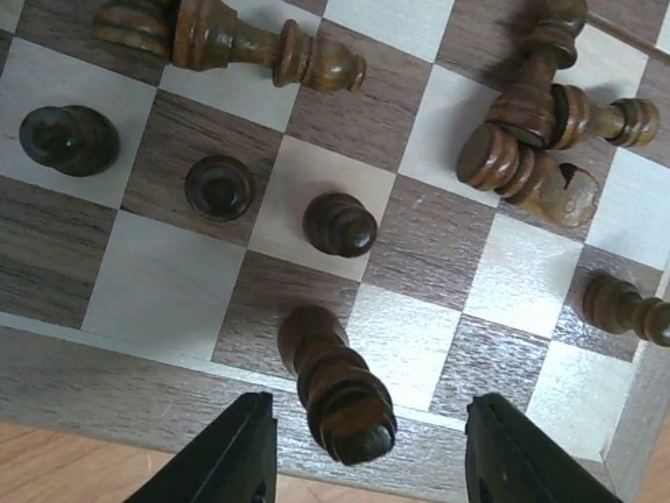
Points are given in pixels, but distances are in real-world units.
distance the point at 6,36 to the point at 647,387 ... 19.7 cm
camera-to-point at 358,285 distance ... 14.0 cm
further back: the point at 6,36 or the point at 498,49 ... the point at 498,49
the point at 149,322/the point at 647,387 closer to camera ... the point at 149,322
the point at 103,19 distance from lens ... 10.5 cm
